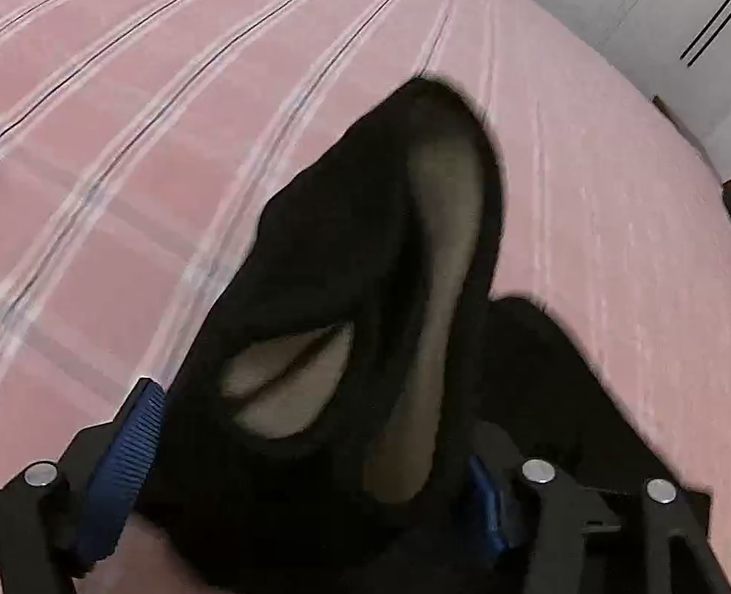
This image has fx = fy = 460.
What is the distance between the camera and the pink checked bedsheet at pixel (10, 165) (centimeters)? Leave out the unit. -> 20.4
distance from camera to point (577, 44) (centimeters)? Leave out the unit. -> 108.6
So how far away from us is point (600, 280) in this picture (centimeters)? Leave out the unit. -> 44.6
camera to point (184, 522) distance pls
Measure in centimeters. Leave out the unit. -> 17.4
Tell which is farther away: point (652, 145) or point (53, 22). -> point (652, 145)
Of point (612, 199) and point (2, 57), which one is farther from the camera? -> point (612, 199)
